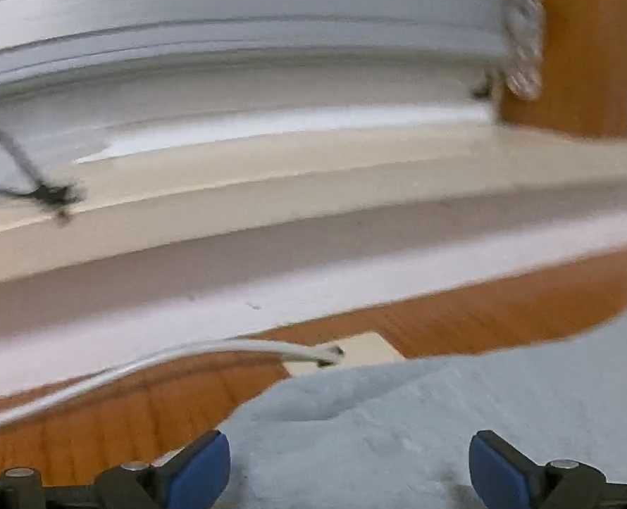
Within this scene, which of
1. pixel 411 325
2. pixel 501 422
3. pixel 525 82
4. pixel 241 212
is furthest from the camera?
pixel 525 82

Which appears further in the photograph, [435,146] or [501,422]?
[435,146]

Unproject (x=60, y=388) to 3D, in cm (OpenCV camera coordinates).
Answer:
(-15.5, 7.7, 28.4)

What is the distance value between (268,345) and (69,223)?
0.133m

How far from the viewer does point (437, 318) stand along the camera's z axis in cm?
35.0

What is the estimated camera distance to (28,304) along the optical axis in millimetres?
272

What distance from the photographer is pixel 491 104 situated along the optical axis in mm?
472

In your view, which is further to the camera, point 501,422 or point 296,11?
point 296,11

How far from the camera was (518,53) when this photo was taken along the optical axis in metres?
0.408

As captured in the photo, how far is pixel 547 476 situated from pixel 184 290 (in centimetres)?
25.3

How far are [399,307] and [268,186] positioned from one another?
0.148m

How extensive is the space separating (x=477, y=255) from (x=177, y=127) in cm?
24.8

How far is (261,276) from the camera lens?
32.9 centimetres

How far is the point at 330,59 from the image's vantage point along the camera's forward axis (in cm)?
38.0

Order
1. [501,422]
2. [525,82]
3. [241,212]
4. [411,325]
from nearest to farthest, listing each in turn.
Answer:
[501,422], [241,212], [411,325], [525,82]

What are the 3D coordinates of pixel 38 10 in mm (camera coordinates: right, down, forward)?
(-178, -160, 277)

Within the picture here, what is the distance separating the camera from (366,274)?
0.360 m

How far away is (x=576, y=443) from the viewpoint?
8.06 inches

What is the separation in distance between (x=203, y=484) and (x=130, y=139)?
0.295 meters

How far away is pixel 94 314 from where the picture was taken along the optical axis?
0.953 ft

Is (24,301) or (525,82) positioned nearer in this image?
(24,301)

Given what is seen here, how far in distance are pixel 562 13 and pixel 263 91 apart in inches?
10.17

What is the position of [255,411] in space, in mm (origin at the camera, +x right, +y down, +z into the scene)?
(-24, 64, 207)
